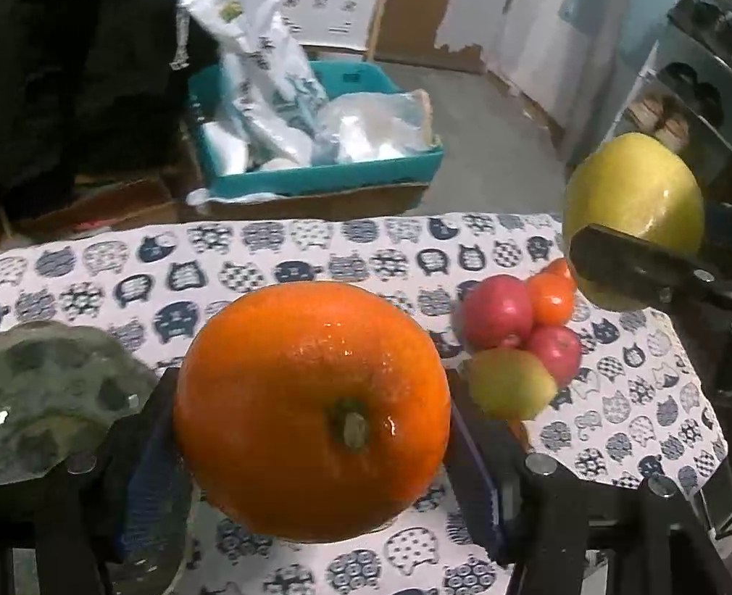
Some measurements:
Query: At what distance from the camera does pixel (x=556, y=306) appear? I need it in cm.
Result: 43.2 cm
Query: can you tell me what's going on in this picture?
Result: a black gripper is around an orange fruit over a table with a cat-print cloth, with more fruit, a greenish see-through bowl and a teal bin of plastic bags nearby.
Query: What's the z-distance of the teal crate at (x=326, y=175) from the camera? I need it in cm.
Result: 55.7 cm
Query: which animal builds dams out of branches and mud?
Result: beavers do.
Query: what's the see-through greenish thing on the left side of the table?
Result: it looks like a bowl or dish.
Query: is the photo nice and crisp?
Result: not really, it's a bit soft and grainy, especially in the background.
